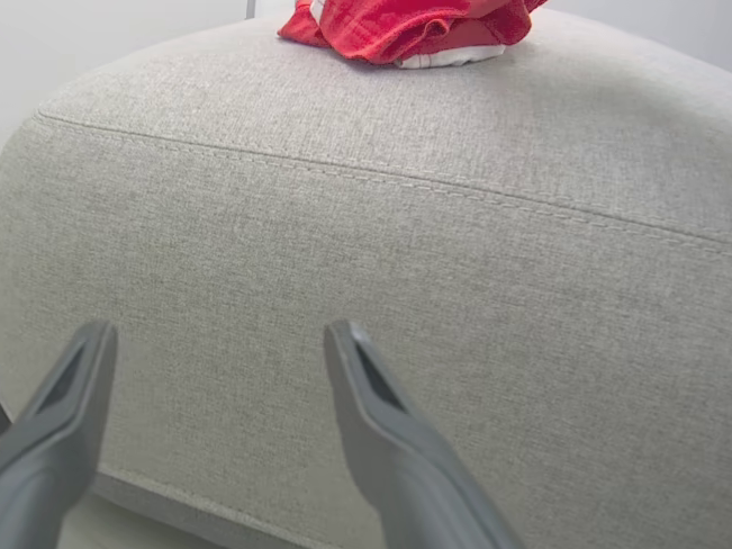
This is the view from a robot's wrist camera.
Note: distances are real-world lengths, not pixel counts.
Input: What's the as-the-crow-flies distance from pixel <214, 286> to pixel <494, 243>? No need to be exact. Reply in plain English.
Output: roughly 12 cm
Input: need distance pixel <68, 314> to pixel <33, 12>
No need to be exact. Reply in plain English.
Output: Roughly 53 cm in a straight line.
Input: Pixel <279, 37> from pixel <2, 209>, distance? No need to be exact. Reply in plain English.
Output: ~21 cm
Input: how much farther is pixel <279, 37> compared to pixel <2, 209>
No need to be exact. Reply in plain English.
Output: Roughly 9 cm.
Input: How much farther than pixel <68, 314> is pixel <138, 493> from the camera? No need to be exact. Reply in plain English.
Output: It's 7 cm deeper.
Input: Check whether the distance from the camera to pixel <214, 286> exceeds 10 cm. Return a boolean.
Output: true
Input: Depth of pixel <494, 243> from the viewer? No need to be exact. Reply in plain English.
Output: The depth is 24 cm.
